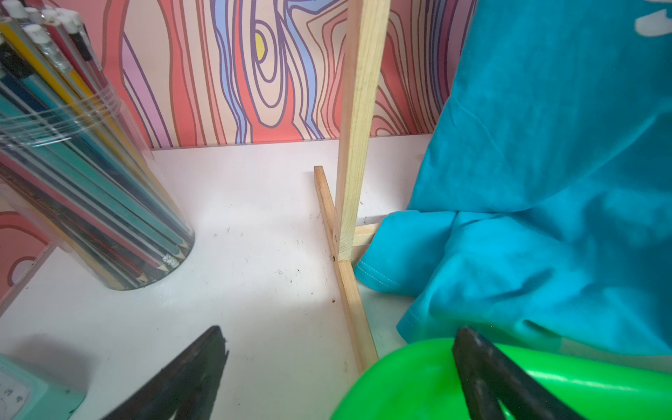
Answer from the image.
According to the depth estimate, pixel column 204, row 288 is 22cm from the camera.
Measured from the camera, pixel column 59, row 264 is 23cm away.
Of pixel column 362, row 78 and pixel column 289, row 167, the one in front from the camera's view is pixel column 362, row 78.
